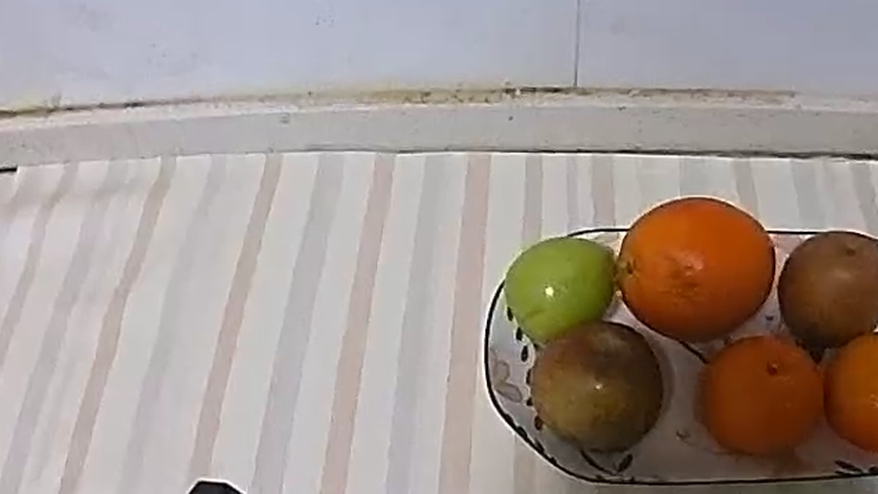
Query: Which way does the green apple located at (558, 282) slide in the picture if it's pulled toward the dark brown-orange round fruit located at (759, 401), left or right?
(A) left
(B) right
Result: B
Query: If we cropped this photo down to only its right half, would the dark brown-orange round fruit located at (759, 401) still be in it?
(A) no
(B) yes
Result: B
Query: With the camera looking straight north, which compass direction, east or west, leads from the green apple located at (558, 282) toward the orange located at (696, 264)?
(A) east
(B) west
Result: A
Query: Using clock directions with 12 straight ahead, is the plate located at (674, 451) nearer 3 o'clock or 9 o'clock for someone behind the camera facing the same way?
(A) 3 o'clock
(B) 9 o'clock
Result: A
